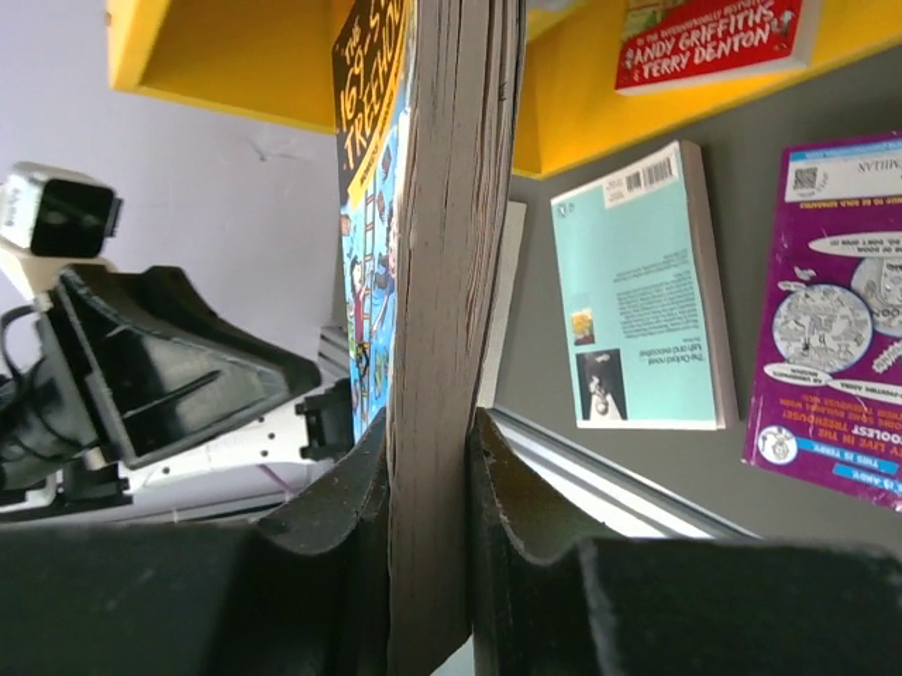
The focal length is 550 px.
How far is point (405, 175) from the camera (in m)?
0.097
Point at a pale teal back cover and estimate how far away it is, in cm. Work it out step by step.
Location: (634, 313)
Edge pixels: (615, 174), (647, 425)
Size in the image = sqrt((647 - 615)^2 + (425 - 174)^2) = 253 px
True size: about 19.2 cm
Distance = focal length * true size / size in the image = 550 * 19.2 / 253 = 41.7 cm
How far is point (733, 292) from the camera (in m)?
0.377
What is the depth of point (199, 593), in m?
0.034
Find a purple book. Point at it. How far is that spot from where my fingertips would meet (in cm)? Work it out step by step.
Where the fingertips would meet: at (437, 417), depth: about 14.9 cm
Purple book: at (825, 416), depth: about 31.3 cm
Forward = object depth - fingertip depth = 31.3 - 14.9 = 16.4 cm
Right of the fingertips: about 21.8 cm
Down from the fingertips: about 2.2 cm
Total distance = sqrt(forward^2 + right^2 + down^2) = sqrt(16.4^2 + 21.8^2 + 2.2^2) = 27.4 cm
